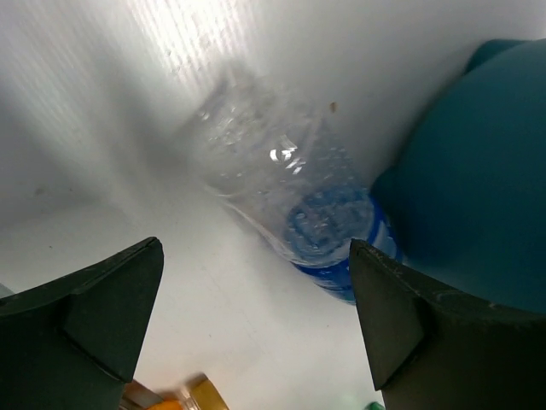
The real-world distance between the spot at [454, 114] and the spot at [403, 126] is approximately 36 mm.
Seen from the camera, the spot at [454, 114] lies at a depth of 209 mm.
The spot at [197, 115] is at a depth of 169 mm.
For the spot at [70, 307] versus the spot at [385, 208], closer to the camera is the spot at [70, 307].
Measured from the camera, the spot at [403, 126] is 238 mm away.
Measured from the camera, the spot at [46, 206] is 159 mm away.
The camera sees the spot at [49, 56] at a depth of 131 mm.
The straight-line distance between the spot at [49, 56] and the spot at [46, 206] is 68 mm.
